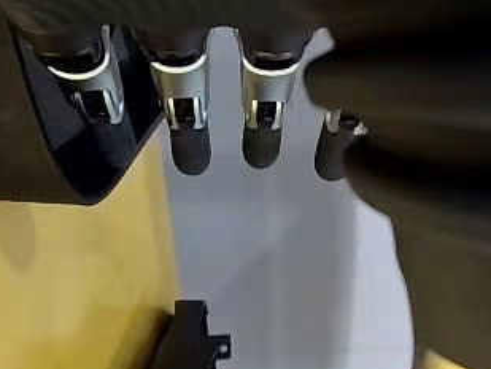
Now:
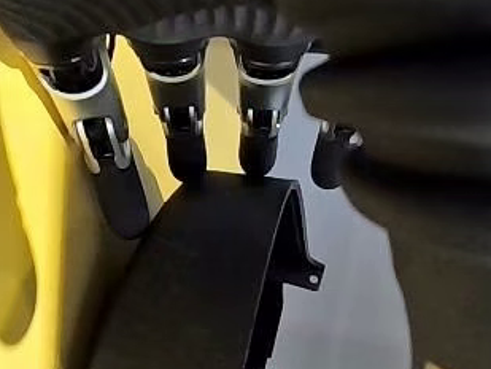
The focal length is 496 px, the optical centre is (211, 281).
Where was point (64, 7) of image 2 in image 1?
on the gripper
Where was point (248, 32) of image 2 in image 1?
on the gripper
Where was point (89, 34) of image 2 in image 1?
on the gripper
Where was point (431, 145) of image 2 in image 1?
on the gripper
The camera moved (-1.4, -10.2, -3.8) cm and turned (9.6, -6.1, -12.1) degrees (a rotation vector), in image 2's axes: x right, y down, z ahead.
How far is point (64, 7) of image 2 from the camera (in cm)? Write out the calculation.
In image 1: it moves with the camera, so can't triangulate
Depth: about 7.8 cm
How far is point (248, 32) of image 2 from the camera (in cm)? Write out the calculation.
In image 1: it moves with the camera, so can't triangulate
Depth: about 9.6 cm
